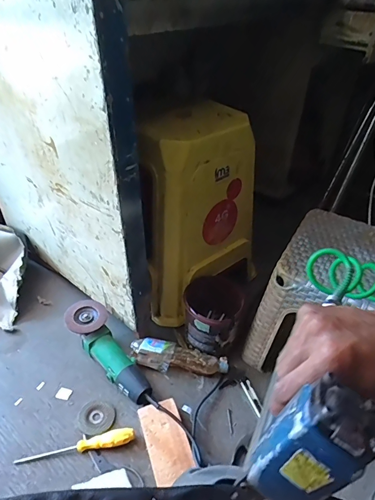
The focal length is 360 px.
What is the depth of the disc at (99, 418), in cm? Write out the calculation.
Edges: (77, 418), (115, 418)
Actual size parallel to the image plane ≈ 8.0 cm
Size in pixels = 115 − 77 = 38 px
Distance = focal length × actual size ÷ size in pixels = 360 × 8.0 ÷ 38 = 75.8 cm
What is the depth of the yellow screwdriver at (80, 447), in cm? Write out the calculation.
Edges: (13, 463), (134, 433)
Actual size parallel to the image plane ≈ 24.4 cm
Size in pixels = √((134 − 13)² + (463 − 433)²) = 125 px
Distance = focal length × actual size ÷ size in pixels = 360 × 24.4 ÷ 125 = 70.3 cm
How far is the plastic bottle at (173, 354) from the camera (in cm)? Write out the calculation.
Edges: (131, 349), (228, 370)
Actual size parallel to the image plane ≈ 23.6 cm
Size in pixels = √((228 − 131)² + (370 − 349)²) = 99 px
Distance = focal length × actual size ÷ size in pixels = 360 × 23.6 ÷ 99 = 85.8 cm
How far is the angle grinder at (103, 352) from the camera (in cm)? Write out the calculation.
Edges: (75, 302), (152, 403)
Actual size parallel to the image plane ≈ 29.3 cm
Size in pixels = √((152 − 75)² + (403 − 302)²) = 127 px
Distance = focal length × actual size ÷ size in pixels = 360 × 29.3 ÷ 127 = 83.1 cm
